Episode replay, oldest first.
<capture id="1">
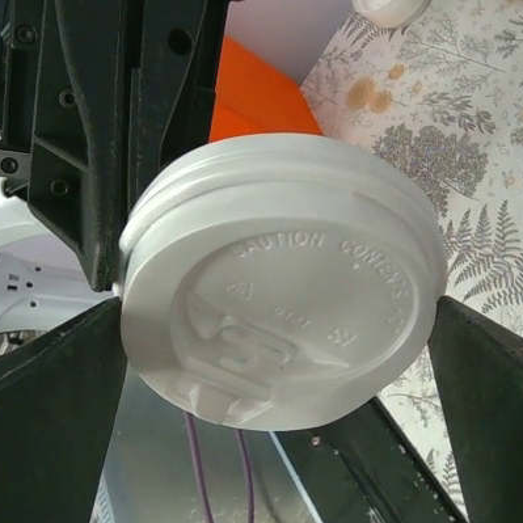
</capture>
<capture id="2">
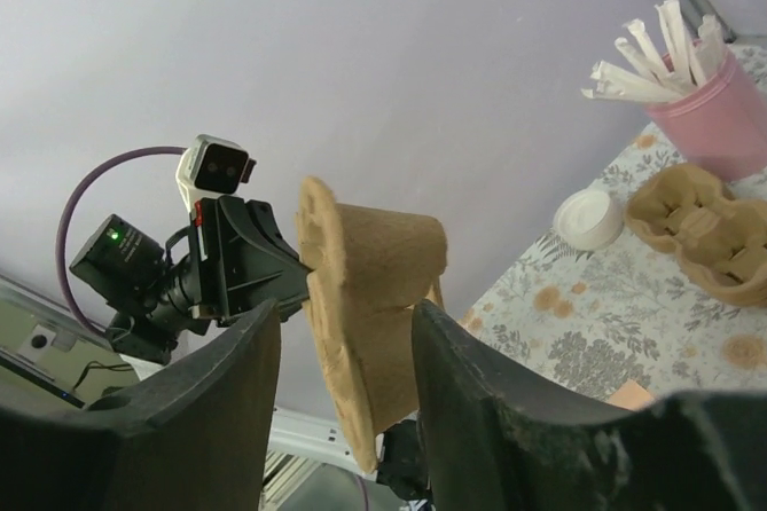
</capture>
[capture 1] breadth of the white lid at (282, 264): 3 inches
